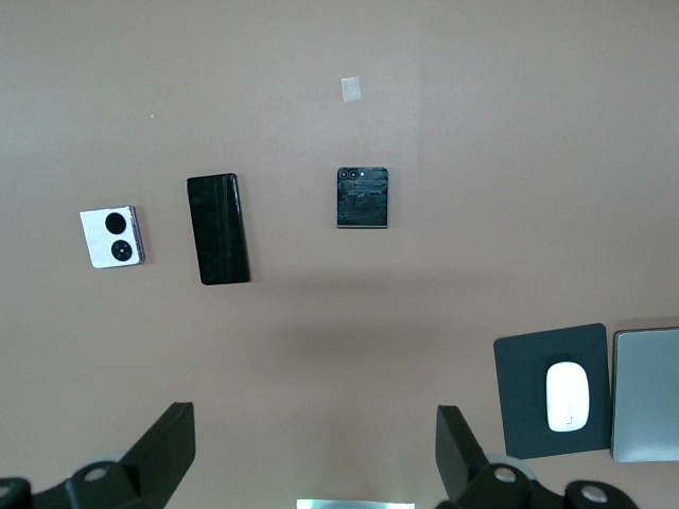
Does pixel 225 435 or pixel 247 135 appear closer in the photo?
pixel 247 135

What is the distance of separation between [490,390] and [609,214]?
303 millimetres

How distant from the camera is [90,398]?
0.66m

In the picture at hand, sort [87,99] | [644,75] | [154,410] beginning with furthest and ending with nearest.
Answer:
1. [154,410]
2. [87,99]
3. [644,75]

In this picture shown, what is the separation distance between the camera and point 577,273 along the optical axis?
0.58 metres

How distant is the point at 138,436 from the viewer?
2.190 feet

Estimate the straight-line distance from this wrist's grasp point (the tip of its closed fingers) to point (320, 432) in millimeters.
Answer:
529

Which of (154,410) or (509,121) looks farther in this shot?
(154,410)

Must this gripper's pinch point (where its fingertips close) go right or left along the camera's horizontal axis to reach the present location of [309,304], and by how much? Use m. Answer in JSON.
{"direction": "left", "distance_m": 0.039}

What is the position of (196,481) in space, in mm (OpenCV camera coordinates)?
(-243, 371, 679)

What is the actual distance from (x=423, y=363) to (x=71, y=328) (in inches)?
21.55

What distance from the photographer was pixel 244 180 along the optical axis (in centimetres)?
58.0

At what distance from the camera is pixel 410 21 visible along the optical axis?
0.53 m

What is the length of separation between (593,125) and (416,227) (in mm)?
268

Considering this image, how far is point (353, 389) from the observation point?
0.63 metres

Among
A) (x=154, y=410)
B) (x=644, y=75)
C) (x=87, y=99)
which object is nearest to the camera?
(x=644, y=75)

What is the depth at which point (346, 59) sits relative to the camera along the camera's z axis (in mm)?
541

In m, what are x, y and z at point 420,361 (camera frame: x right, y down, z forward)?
(0.117, 0.153, 0.617)

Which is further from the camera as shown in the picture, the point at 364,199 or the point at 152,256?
the point at 152,256

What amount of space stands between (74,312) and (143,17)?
17.33 inches

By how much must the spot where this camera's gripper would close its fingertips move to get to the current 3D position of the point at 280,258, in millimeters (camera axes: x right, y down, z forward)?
(-80, -64, 434)

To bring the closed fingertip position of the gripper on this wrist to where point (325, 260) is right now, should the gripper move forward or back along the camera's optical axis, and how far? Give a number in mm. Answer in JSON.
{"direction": "forward", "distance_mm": 431}

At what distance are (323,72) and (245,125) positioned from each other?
127 mm

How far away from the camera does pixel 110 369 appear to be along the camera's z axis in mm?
647

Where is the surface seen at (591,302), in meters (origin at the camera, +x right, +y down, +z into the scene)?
(0.357, 0.062, 0.587)

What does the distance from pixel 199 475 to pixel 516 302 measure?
1.890ft

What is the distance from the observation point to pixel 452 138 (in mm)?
554
